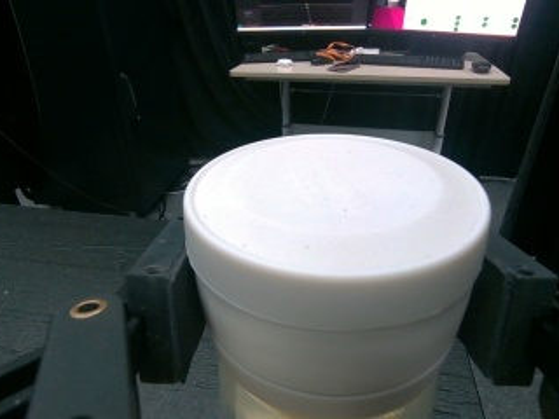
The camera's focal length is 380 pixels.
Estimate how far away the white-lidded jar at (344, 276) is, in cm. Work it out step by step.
True size ~ 5.0 cm
Edge pixels: (196, 276), (476, 276)
Size in the image = 476 - 196 = 280 px
Depth = focal length * true size / size in the image = 380 * 5.0 / 280 = 6.8 cm
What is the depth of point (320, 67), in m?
1.41
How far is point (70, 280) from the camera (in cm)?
24.3
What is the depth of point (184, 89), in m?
2.12
